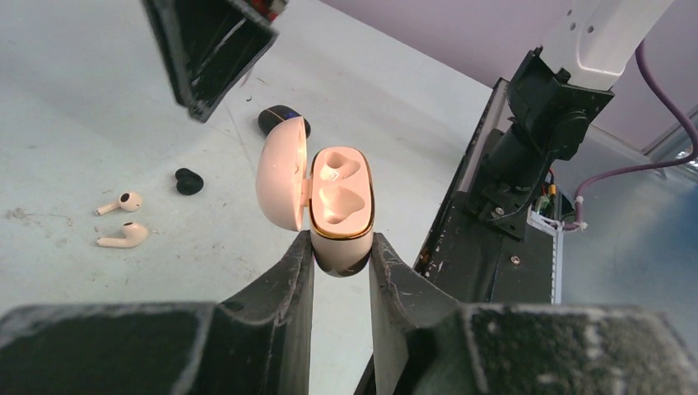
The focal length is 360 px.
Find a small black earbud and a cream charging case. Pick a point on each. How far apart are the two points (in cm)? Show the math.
Small black earbud: pixel (190, 181), depth: about 29.8 cm
Cream charging case: pixel (335, 192), depth: about 12.6 cm
Offset across the image: about 13.1 cm
Depth offset = 29.8 - 12.6 = 17.2 cm
Total distance = sqrt(offset across the image^2 + depth offset^2) = sqrt(13.1^2 + 17.2^2) = 21.6 cm
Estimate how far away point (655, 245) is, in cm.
45.1
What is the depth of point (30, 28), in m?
0.387
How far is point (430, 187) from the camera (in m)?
0.402
